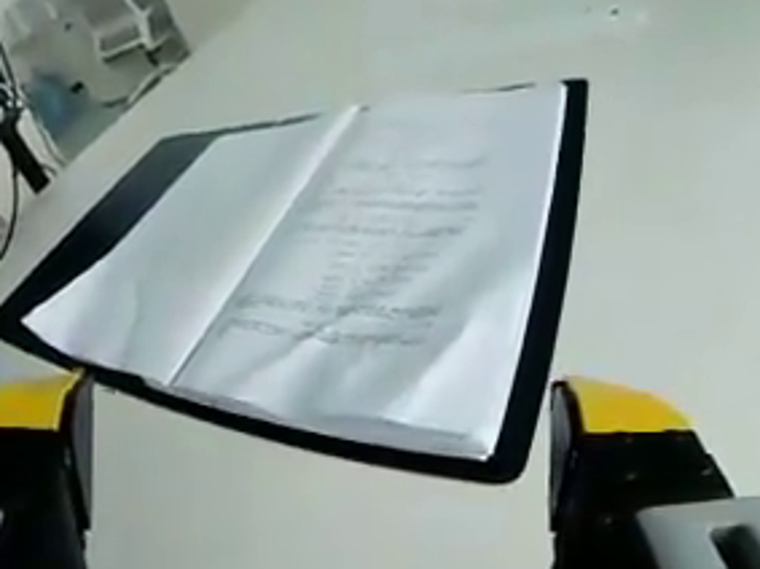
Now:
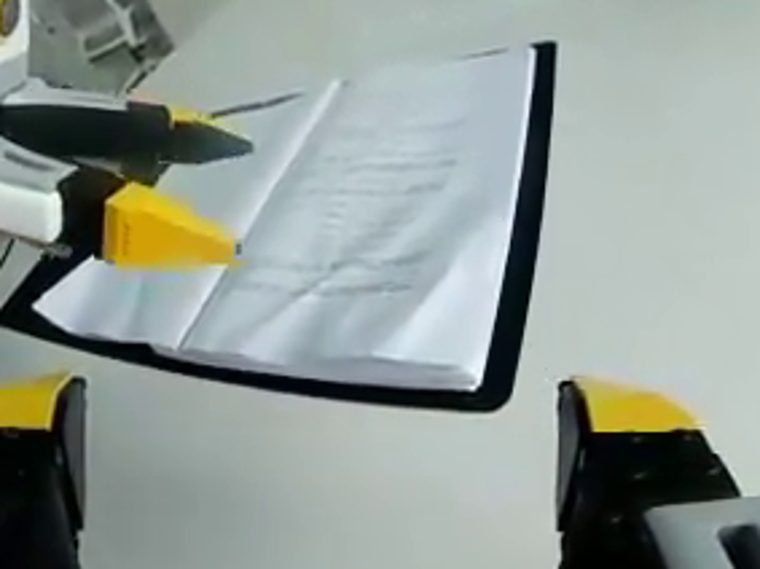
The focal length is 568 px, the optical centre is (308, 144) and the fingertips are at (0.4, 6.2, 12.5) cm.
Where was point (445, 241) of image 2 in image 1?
[462, 294]
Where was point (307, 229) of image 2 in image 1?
[314, 267]
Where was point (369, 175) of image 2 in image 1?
[382, 213]
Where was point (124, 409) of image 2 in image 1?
[112, 441]
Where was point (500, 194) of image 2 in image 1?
[523, 244]
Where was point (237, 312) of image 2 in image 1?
[235, 352]
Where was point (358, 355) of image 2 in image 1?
[364, 414]
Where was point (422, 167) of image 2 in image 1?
[440, 208]
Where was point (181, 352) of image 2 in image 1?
[173, 389]
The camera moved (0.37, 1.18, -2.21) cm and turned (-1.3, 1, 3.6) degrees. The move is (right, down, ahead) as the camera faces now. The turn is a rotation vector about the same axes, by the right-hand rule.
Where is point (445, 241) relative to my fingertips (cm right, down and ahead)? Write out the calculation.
Same point in image 1: (462, 294)
Lens distortion: too large to triangulate
Depth by eye ≈ 29.7 cm
Right of the camera ≈ 7.4 cm
Down from the camera ≈ 5.2 cm
From the fingertips = (right, down, depth) - fingertips = (7.4, 5.2, 29.7) - (0.4, 6.2, 12.5) = (7.0, -1.0, 17.2) cm
Between the fingers? no
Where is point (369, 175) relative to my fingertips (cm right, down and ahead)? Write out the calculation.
Same point in image 1: (382, 213)
Lens distortion: small
Without the rotation = (382, 213) rotated by (1.3, -1, -3.6) degrees = (376, 195)
Shift in y = 195 - 175 = 20 px
Pixels from centre = 195 - 144 = 51 px
Depth = (focal length * move down - pixels from centre * move ahead) / shift = (568 * 1.18 - 51 * (-2.21)) / 20 = (670.24 - (-112.71)) / 20 = 782.95 / 20 = 39.1 cm
Right of the camera = (x - centre x) * depth / focal length = (369 - 308) * 39.1 / 568 = 4.2 cm
Down from the camera = (y - centre y) * depth / focal length = (175 - 144) * 39.1 / 568 = 2.1 cm
From the fingertips = (right, down, depth) - fingertips = (4.2, 2.1, 39.1) - (0.4, 6.2, 12.5) = (3.8, -4.1, 26.6) cm
Between the fingers? no
